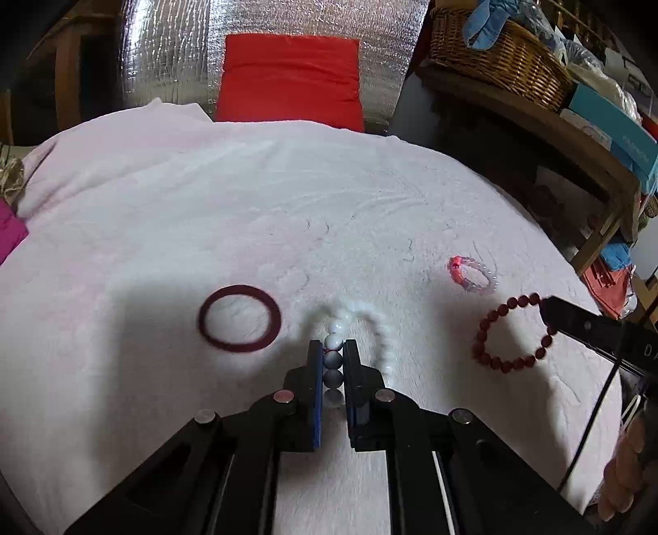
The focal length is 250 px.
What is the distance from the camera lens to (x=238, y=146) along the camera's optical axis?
34.0cm

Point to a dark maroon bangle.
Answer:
(239, 324)

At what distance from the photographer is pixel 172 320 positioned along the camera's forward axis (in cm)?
14.2

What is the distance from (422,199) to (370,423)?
30.1cm

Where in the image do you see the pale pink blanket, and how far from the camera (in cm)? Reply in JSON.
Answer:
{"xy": [288, 198], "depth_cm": 24.6}

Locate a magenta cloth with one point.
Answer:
[10,235]

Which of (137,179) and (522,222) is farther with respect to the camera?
(522,222)

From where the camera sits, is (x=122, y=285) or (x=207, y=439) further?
(x=122, y=285)

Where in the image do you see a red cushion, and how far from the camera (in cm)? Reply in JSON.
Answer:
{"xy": [290, 78], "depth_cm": 49.9}

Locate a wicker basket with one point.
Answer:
[498,54]

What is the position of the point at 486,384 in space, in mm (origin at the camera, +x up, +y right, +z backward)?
(-73, 114, -146)

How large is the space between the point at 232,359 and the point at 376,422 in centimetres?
9.4

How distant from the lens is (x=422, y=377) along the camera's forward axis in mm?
144

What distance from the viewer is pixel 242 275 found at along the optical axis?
0.173m

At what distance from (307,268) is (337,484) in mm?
144

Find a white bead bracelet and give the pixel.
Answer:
[377,323]

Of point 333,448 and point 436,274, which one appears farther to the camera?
point 436,274

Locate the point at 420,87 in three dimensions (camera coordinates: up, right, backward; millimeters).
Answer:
(746, 353, -706)

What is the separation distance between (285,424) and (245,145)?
1.319 feet

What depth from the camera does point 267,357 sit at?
0.139 meters

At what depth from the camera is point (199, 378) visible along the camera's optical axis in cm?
12.3

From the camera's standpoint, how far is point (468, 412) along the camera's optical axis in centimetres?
6.6

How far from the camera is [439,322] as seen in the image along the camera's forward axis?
0.175 m
